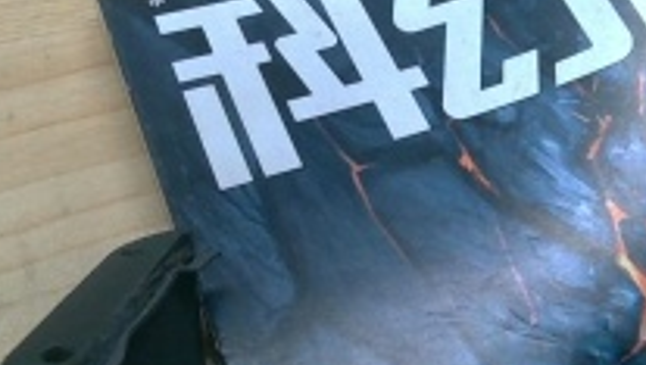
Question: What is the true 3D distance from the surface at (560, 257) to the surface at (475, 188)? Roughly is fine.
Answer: 19 millimetres.

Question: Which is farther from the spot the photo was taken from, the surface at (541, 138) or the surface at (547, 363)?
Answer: The surface at (541, 138).

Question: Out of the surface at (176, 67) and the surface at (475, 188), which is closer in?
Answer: The surface at (475, 188).

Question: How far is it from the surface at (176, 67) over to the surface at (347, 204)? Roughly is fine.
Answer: 51 millimetres.

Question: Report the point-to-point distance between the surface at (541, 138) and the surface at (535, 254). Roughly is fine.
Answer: 24 millimetres.

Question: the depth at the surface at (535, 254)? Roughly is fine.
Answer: 114 millimetres.

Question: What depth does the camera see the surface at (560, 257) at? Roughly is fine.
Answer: 112 millimetres.

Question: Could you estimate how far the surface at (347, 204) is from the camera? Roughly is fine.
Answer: 102 millimetres.

